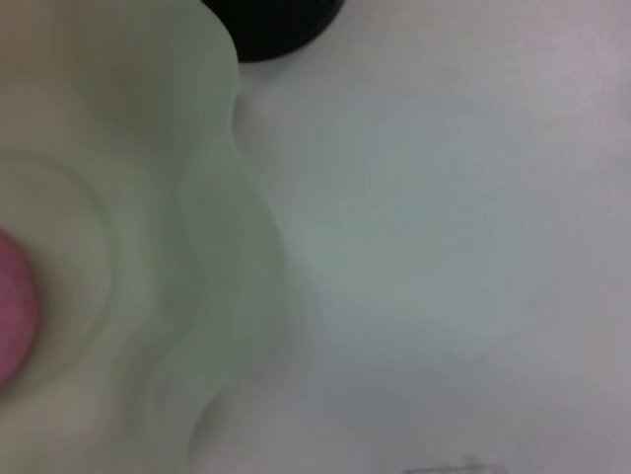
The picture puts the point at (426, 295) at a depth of 21 cm.
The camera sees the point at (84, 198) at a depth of 22 cm.
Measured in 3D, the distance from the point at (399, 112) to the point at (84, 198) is 12 cm.
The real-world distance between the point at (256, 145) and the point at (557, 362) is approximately 13 cm.
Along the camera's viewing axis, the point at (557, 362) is 20 cm out.
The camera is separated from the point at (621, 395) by 19 cm.
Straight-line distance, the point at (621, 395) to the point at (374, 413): 8 cm.
